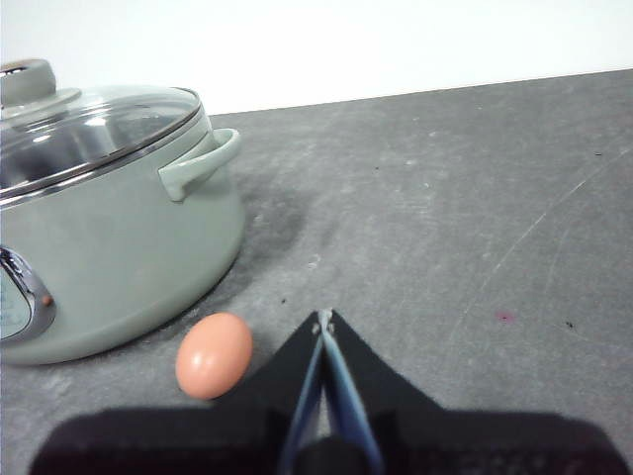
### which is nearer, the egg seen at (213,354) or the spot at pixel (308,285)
The egg seen at (213,354)

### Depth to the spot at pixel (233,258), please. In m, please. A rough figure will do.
Around 0.38 meters

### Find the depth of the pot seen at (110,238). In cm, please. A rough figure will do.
Around 28 centimeters

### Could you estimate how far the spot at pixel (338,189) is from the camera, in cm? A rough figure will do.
Around 50 centimeters

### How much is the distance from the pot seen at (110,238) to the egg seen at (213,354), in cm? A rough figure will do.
Around 10 centimeters

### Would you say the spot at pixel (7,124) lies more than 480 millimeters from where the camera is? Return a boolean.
False

